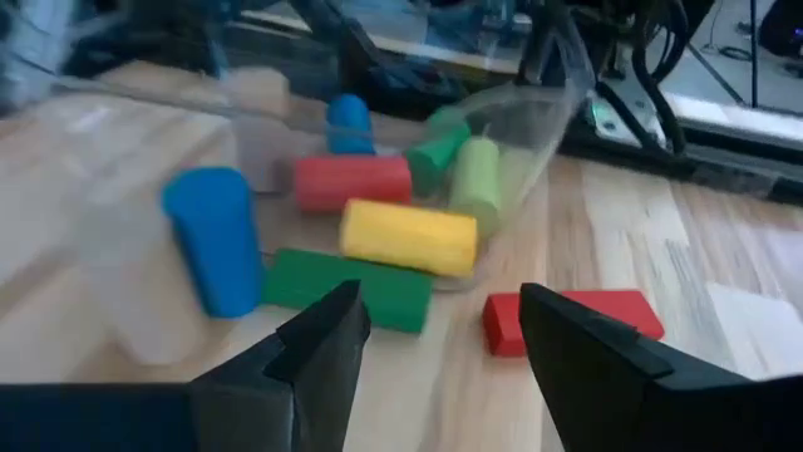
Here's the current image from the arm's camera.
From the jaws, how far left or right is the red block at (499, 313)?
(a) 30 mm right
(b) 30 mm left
a
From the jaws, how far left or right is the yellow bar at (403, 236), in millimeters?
12 mm left.
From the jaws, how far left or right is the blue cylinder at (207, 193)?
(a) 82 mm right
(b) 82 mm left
b
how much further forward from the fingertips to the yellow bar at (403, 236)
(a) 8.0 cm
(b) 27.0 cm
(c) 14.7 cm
a
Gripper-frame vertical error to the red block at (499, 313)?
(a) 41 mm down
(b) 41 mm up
a
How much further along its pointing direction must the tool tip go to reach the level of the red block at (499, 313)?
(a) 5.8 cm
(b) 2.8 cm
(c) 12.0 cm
a
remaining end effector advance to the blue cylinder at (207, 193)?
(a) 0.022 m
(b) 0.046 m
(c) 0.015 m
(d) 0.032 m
b
